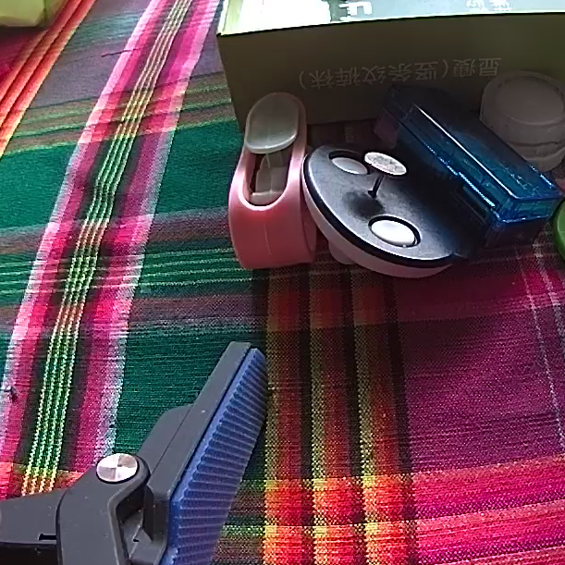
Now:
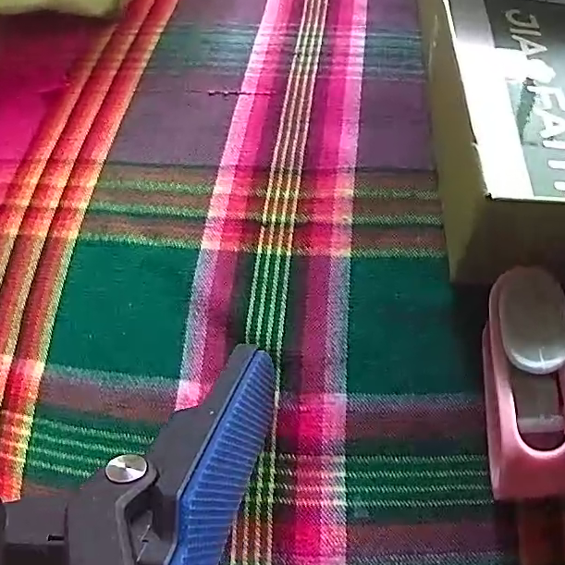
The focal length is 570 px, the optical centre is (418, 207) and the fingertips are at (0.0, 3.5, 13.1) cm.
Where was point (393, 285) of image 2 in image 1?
[202, 142]
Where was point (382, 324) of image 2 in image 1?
[189, 167]
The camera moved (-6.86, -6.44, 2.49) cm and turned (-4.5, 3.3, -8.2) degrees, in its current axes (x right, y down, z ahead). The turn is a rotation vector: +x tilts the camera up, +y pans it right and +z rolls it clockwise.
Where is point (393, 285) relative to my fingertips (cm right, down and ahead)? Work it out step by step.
Same point in image 1: (202, 142)
Lens distortion: significant, but it mostly cancels in the depth
Without the rotation = (202, 142) rotated by (4.5, -3.3, 8.2) degrees = (176, 60)
Parallax in y = 60 - 285 = -225 px
Pixels from centre = 60 - 207 = -147 px
Depth = (focal length * move down - pixels from centre * move ahead) / parallax = (570 * (-6.44) - (-147) * 2.49) / (-225) = (-3670.8 - (-366.03)) / (-225) = -3304.77 / (-225) = 14.7 cm
Right of the camera = (x - centre x) * depth / focal length = (393 - 418) * 14.7 / 570 = -0.6 cm
Down from the camera = (y - centre y) * depth / focal length = (285 - 207) * 14.7 / 570 = 2.0 cm
From the fingertips = (right, down, depth) - fingertips = (-0.6, 2.0, 14.7) - (0.0, 3.5, 13.1) = (-0.6, -1.5, 1.6) cm
Is that point where the fingertips would close? no
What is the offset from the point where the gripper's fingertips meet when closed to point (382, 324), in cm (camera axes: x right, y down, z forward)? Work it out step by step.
Same point in image 1: (189, 167)
Lens distortion: significant, but it mostly cancels in the depth
Without the rotation = (189, 167) rotated by (4.5, -3.3, 8.2) degrees = (159, 84)
Parallax in y = 84 - 324 = -240 px
Pixels from centre = 84 - 207 = -123 px
Depth = (focal length * move down - pixels from centre * move ahead) / parallax = (570 * (-6.44) - (-123) * 2.49) / (-240) = (-3670.8 - (-306.27)) / (-240) = -3364.53 / (-240) = 14.0 cm
Right of the camera = (x - centre x) * depth / focal length = (382 - 418) * 14.0 / 570 = -0.9 cm
Down from the camera = (y - centre y) * depth / focal length = (324 - 207) * 14.0 / 570 = 2.9 cm
From the fingertips = (right, down, depth) - fingertips = (-0.9, 2.9, 14.0) - (0.0, 3.5, 13.1) = (-0.9, -0.6, 0.9) cm
Is that point where the fingertips would close? maybe
